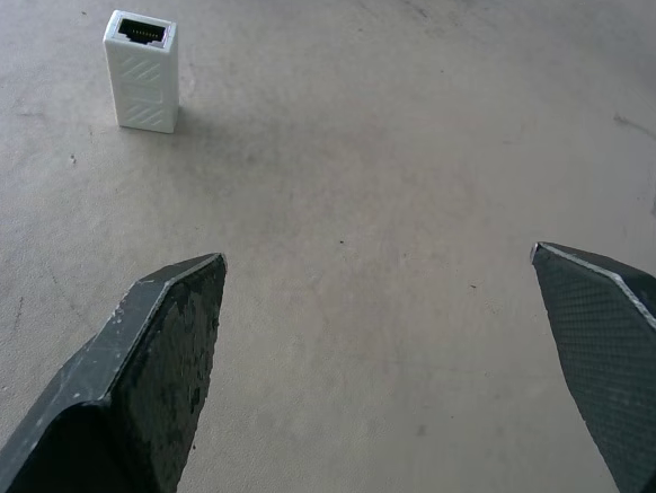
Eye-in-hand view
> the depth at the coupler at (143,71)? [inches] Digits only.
5.9
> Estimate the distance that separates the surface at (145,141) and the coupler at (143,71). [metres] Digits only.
0.028
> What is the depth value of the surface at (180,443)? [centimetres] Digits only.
7.5
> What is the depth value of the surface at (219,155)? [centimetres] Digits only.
17.4
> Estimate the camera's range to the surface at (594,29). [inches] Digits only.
11.8
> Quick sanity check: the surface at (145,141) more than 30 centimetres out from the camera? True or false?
false
